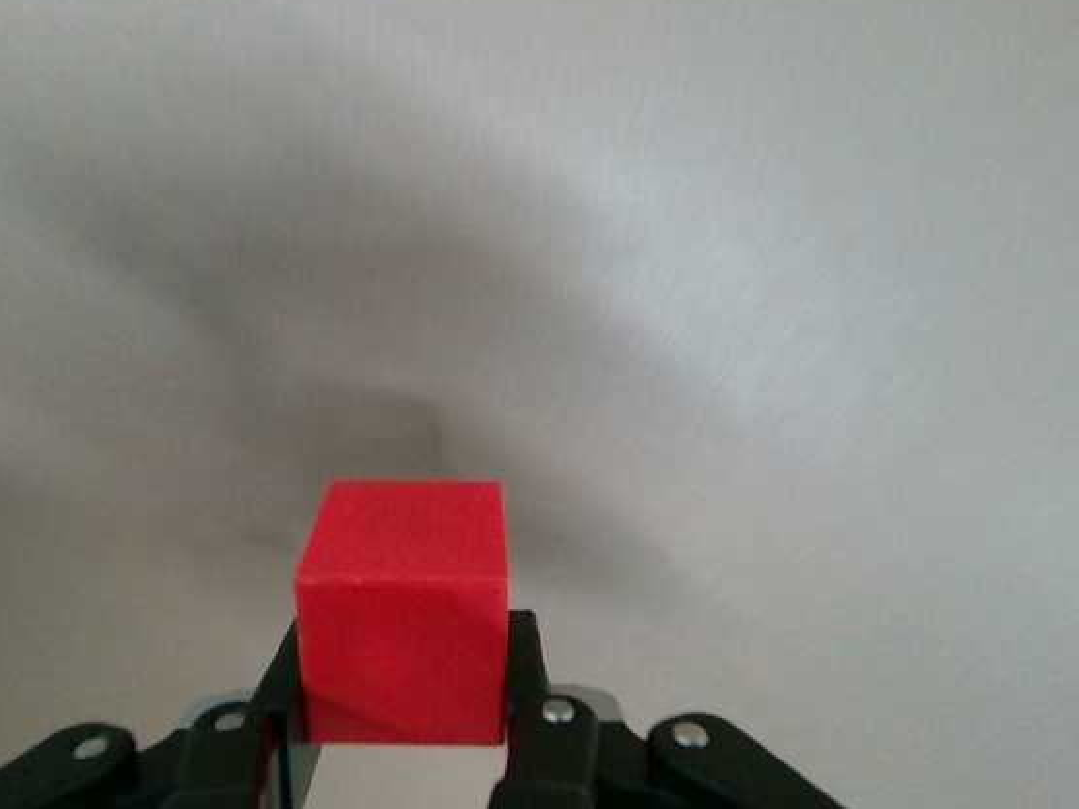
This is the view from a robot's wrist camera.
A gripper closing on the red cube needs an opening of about 3.4 centimeters.
